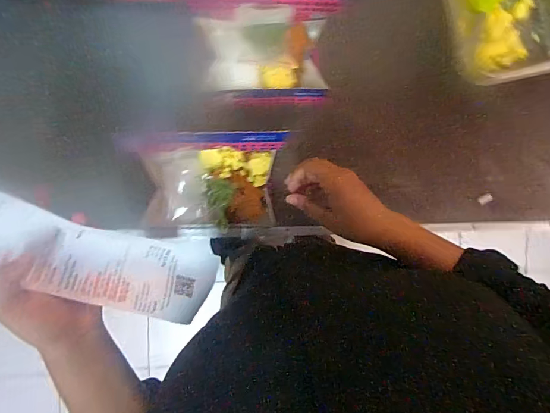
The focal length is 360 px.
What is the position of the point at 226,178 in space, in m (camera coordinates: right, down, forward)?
(-0.063, -0.037, 0.476)

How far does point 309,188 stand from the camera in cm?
39.6

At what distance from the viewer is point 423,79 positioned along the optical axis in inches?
22.92

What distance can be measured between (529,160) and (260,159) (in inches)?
17.37

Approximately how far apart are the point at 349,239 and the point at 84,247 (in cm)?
26.2

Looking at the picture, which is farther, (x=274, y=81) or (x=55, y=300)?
(x=274, y=81)

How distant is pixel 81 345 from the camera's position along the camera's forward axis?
314 millimetres

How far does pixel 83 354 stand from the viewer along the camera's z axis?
0.318 m

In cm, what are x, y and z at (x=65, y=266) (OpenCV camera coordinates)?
(-18.0, 5.1, 31.5)

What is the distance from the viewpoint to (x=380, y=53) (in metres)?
0.588

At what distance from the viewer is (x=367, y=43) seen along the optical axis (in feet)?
1.923

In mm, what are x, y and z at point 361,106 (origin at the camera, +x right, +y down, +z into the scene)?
(151, -174, 624)

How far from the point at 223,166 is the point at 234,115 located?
92 mm

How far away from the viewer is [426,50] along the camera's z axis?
565 mm

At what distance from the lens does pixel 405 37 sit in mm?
567

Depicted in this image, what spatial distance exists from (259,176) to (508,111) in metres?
0.407

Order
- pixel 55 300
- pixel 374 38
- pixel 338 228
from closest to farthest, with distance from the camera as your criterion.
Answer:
pixel 55 300, pixel 338 228, pixel 374 38

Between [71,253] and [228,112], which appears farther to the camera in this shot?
[228,112]

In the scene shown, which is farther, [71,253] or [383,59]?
[383,59]

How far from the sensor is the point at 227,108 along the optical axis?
52.4 cm

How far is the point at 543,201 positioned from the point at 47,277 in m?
0.700

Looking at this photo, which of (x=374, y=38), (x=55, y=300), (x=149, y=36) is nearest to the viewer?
(x=55, y=300)

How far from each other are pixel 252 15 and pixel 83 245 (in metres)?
0.326
